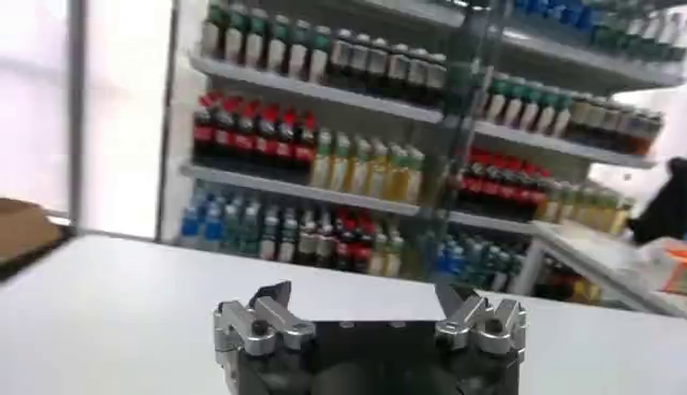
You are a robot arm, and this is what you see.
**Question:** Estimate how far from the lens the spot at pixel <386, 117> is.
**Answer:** ~1.62 metres

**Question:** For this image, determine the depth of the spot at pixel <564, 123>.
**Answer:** ~1.41 metres

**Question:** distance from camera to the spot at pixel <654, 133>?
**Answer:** ~1.46 metres

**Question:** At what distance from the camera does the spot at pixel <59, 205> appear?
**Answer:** ~1.82 metres

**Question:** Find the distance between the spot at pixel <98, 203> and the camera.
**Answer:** ~1.84 metres

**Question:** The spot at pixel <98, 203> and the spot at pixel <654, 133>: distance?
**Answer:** ~2.62 metres

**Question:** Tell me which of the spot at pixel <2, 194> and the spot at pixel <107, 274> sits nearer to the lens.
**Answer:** the spot at pixel <107, 274>

